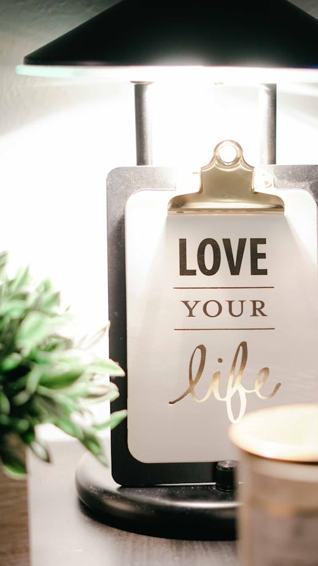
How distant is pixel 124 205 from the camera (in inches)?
26.9

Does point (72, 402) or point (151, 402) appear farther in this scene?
point (151, 402)

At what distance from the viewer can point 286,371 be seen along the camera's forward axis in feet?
2.24

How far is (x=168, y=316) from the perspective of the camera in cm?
68

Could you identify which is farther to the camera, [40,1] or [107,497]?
[40,1]

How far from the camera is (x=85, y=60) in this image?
583mm

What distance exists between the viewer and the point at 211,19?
61 centimetres

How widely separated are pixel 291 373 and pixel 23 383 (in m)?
0.27

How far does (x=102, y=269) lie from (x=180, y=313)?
0.24m

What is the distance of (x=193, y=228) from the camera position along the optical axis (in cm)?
68

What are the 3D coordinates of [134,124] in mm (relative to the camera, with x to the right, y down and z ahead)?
(-27, -179, 859)

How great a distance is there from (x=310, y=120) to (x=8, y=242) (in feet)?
1.25

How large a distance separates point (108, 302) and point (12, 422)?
0.21 m

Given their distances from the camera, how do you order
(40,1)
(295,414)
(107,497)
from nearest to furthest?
(295,414), (107,497), (40,1)

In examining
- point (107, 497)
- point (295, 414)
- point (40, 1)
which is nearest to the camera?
point (295, 414)

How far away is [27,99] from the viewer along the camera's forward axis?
2.84 ft

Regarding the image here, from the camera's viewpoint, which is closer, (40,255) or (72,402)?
(72,402)

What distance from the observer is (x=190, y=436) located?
673 mm

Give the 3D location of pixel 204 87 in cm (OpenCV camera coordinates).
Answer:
(5, -22, 87)

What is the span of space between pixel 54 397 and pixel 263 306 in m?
0.24

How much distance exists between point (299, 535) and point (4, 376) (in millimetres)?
223

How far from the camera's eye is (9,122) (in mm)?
868

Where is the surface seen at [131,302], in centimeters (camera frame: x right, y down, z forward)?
(-3, 2, 68)
